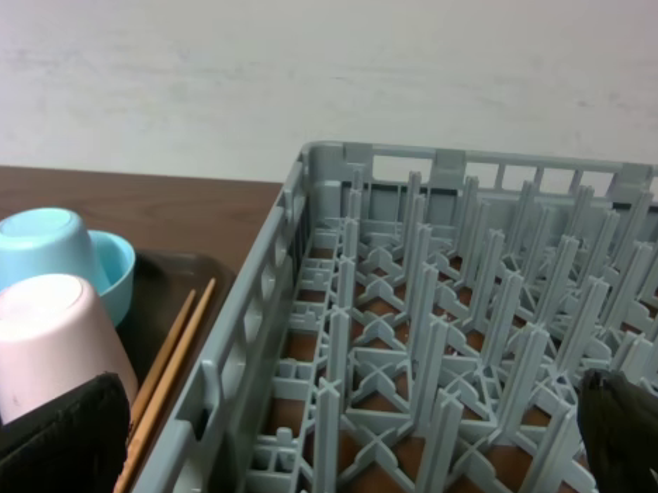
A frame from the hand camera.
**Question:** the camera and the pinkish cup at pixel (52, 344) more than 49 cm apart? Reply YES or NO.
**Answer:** NO

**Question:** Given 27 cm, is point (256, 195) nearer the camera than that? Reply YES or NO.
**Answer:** NO

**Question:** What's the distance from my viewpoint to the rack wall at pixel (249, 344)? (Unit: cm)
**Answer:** Approximately 24.2 cm

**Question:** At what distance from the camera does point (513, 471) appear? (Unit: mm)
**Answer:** Approximately 252 mm

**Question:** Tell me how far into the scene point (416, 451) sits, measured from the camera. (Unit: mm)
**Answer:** Approximately 256 mm

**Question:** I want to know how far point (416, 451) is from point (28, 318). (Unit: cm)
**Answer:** Approximately 22.0 cm

